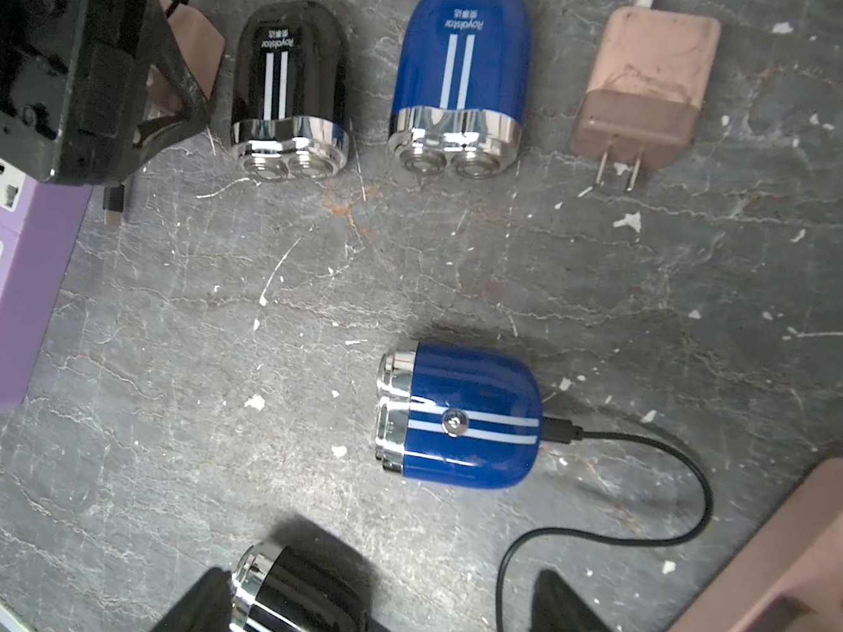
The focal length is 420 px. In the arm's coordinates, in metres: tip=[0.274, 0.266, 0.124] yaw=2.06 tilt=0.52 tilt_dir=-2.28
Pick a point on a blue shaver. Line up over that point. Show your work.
Blue shaver: at (458, 417)
Where the gripper would land: (430, 480)
Offset right in the image ≈ 0.012 m
Offset up in the image ≈ 0.025 m
Image right, in the arm's axes = (cos(yaw), sin(yaw)) = (cos(2.06), sin(2.06)) = (-0.470, 0.883)
Image up, in the arm's axes = (-sin(yaw), cos(yaw)) = (-0.883, -0.470)
Move = offset right · image right + offset up · image up = 0.012 · (-0.470, 0.883) + 0.025 · (-0.883, -0.470) = (-0.028, -0.001) m
Goal = tip + move = (0.274, 0.266) + (-0.028, -0.001) = (0.246, 0.265) m
Distance to move = √((-0.028)² + (-0.001)²) = 0.028 m
Lined up already (within 0.02 m)? 0.028 ≥ 0.02, so no
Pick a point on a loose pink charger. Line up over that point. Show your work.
Loose pink charger: at (645, 92)
Where the gripper would land: (430, 480)
Offset right in the image ≈ 0.082 m
Offset up in the image ≈ 0.143 m
Image right, in the arm's axes = (cos(yaw), sin(yaw)) = (cos(2.06), sin(2.06)) = (-0.470, 0.883)
Image up, in the arm's axes = (-sin(yaw), cos(yaw)) = (-0.883, -0.470)
Move = offset right · image right + offset up · image up = 0.082 · (-0.470, 0.883) + 0.143 · (-0.883, -0.470) = (-0.165, 0.005) m
Goal = tip + move = (0.274, 0.266) + (-0.165, 0.005) = (0.109, 0.271) m
Distance to move = √((-0.165)² + 0.005²) = 0.165 m
Lined up already (within 0.02 m)? 0.165 ≥ 0.02, so no
